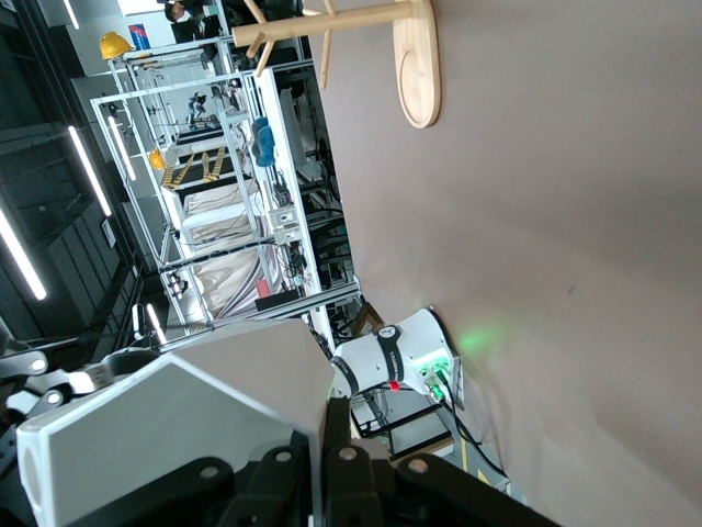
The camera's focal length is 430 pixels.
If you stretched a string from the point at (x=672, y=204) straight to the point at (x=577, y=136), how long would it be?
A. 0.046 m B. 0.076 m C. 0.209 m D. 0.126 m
D. 0.126 m
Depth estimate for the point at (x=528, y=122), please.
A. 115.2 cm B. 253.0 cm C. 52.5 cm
C. 52.5 cm
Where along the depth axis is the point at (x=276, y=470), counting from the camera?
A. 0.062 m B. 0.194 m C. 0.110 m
C. 0.110 m
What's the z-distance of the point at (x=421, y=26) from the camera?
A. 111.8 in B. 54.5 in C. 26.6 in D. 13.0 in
C. 26.6 in
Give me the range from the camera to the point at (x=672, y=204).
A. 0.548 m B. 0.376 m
B. 0.376 m
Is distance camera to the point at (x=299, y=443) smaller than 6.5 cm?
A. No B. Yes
A. No
